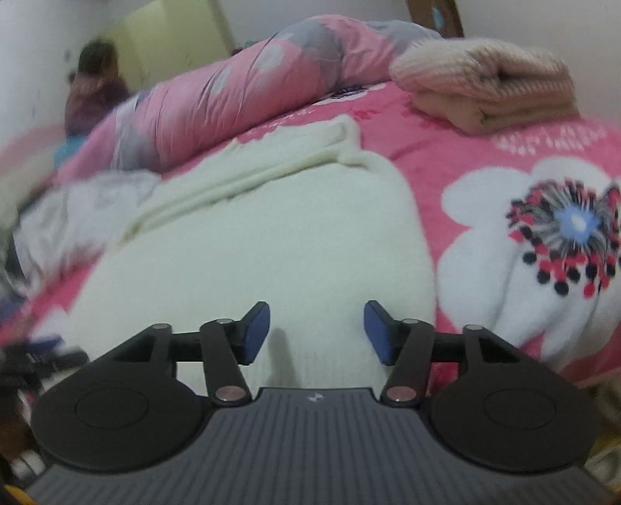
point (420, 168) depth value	293 millimeters
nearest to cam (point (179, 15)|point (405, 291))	point (405, 291)
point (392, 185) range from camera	245 millimeters
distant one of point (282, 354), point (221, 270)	point (221, 270)
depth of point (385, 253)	187 millimeters
